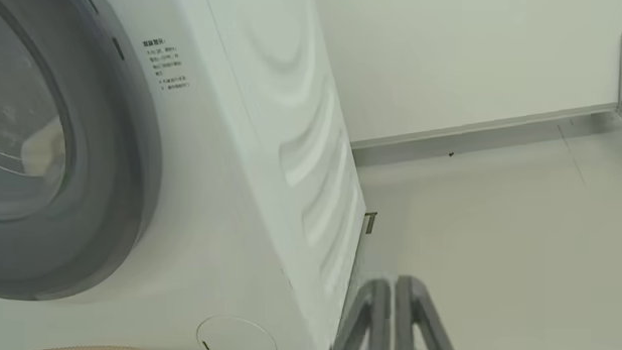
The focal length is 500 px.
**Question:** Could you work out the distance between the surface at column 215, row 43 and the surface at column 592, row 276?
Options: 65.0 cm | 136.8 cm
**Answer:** 65.0 cm

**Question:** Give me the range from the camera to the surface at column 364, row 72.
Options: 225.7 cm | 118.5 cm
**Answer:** 118.5 cm

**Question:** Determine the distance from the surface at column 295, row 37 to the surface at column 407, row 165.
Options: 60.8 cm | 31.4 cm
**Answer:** 60.8 cm

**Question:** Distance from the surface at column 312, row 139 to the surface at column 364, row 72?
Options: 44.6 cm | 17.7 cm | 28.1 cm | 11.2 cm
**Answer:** 44.6 cm

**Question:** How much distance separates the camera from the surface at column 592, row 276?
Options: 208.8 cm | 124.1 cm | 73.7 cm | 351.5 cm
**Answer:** 73.7 cm

